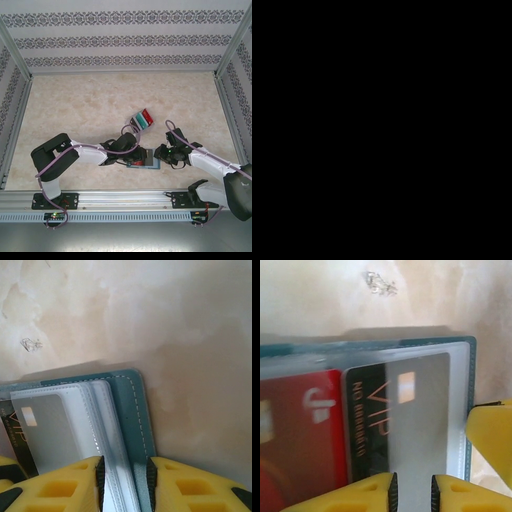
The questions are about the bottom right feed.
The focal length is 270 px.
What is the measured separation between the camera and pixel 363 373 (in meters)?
0.10

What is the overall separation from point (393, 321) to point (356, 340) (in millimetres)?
20

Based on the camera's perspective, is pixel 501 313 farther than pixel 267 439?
Yes

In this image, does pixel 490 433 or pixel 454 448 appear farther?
pixel 454 448

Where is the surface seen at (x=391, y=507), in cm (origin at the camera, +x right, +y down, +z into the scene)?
(0.2, 3.8, 8.4)

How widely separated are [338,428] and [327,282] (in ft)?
0.16

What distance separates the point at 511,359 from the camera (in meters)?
0.19

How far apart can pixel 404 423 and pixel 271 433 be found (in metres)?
0.06

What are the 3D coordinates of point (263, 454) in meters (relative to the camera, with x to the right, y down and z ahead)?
(-0.035, 0.020, 0.081)

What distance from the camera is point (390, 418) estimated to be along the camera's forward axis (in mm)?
113

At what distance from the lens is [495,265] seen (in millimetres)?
154

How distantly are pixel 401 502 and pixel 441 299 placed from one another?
0.10 metres

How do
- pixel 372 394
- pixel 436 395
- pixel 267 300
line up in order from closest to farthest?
pixel 267 300, pixel 372 394, pixel 436 395

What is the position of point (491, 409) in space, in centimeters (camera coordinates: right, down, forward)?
(4.8, 1.1, 11.9)

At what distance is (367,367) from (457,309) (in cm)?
6.4

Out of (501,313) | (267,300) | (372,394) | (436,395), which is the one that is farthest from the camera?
(501,313)

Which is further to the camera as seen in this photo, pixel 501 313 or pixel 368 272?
pixel 501 313

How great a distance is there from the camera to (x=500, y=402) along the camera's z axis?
146 millimetres

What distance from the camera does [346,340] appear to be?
9.6cm

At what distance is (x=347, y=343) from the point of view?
0.10 meters

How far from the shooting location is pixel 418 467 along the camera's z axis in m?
0.13

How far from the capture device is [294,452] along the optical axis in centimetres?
8.7

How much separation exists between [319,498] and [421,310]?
0.08 meters
